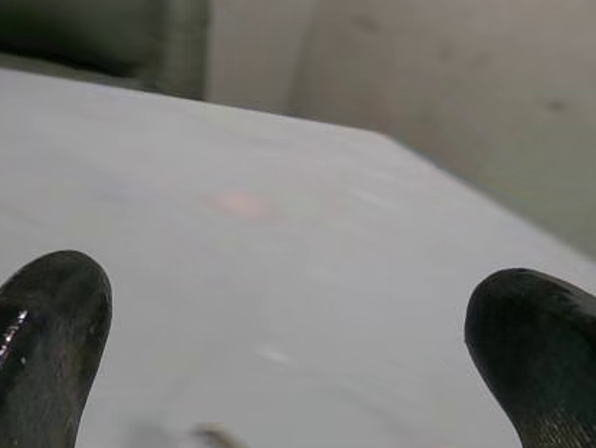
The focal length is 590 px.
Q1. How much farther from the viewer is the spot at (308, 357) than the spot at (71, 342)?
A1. Roughly 20.9 centimetres.

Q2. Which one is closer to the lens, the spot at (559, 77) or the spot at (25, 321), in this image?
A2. The spot at (25, 321).

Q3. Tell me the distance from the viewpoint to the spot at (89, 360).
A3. Roughly 9.0 centimetres.

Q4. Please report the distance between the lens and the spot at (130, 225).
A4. Roughly 37.5 centimetres.

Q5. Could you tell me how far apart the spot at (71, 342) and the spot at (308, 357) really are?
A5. Roughly 21.8 centimetres.

